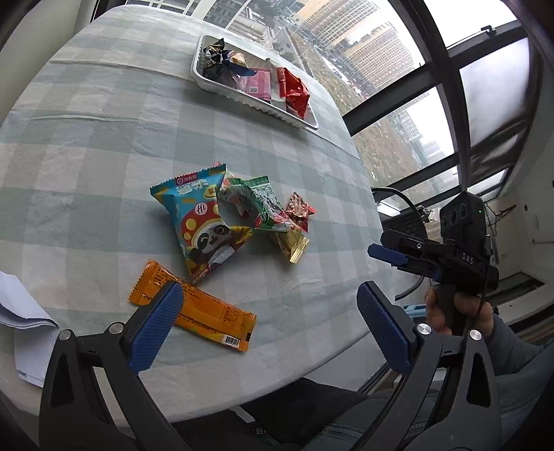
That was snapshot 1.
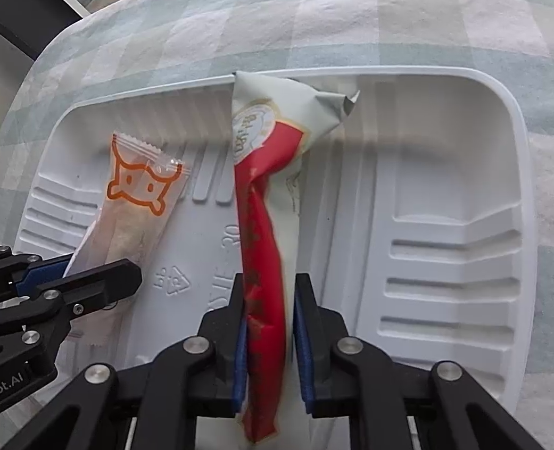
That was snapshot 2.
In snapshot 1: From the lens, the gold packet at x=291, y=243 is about 0.265 m away.
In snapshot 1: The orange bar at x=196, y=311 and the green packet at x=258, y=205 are 0.122 m apart.
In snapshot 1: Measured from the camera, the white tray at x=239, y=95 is 0.294 m away.
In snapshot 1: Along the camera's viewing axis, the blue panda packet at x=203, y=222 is 0.182 m out.
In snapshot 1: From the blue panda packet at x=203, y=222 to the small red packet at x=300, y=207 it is 0.165 m.
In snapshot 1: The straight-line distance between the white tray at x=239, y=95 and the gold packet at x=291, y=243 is 0.240 m.
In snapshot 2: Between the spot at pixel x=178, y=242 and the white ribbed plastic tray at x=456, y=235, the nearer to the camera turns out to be the white ribbed plastic tray at x=456, y=235.
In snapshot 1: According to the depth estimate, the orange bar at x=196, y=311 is 0.181 m from the camera.
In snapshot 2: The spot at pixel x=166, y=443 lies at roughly 0.049 m from the camera.
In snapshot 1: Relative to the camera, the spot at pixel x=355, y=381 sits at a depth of 1.303 m.
